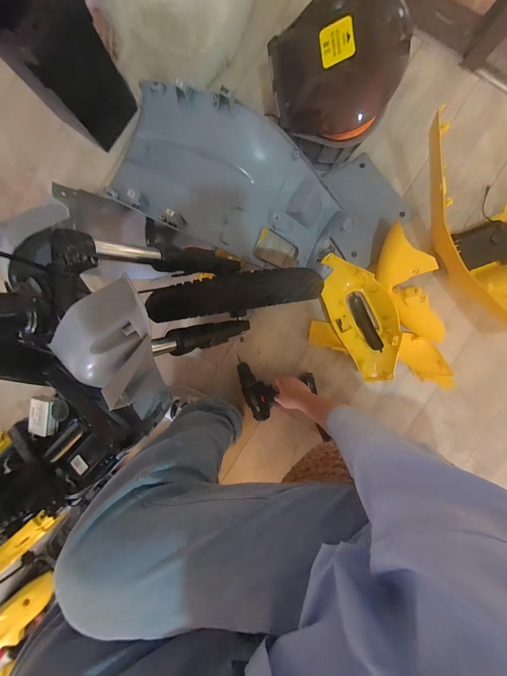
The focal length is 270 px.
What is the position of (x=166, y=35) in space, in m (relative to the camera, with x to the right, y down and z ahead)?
(-0.232, -0.802, 0.710)

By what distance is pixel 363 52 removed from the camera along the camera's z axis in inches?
23.55

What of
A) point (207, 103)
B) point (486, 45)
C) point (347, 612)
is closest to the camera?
point (347, 612)

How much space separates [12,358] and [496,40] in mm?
1280

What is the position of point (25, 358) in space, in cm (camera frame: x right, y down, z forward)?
(-27.5, 2.4, 32.1)

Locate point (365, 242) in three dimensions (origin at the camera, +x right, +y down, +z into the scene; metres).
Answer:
(0.327, -0.279, 0.782)

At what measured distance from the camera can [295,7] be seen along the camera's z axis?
756mm

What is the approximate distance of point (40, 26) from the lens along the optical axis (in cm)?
47.6

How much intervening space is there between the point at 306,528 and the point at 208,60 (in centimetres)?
110.2

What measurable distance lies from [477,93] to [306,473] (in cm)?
113.7

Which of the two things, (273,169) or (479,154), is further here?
(479,154)

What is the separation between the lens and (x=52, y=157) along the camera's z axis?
0.768 m

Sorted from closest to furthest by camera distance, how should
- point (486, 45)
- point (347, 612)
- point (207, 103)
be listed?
point (347, 612) → point (207, 103) → point (486, 45)

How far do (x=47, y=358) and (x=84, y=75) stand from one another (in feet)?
2.215

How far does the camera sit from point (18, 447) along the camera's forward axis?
0.598 metres

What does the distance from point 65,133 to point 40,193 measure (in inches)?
7.34

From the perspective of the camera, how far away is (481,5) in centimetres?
69.2

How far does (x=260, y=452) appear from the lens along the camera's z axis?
81.0 centimetres

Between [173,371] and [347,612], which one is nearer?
[347,612]

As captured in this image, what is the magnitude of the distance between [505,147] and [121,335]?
1.127 meters

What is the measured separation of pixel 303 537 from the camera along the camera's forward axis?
1.039ft

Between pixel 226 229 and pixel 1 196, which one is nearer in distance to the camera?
pixel 226 229

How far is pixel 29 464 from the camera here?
0.590 metres
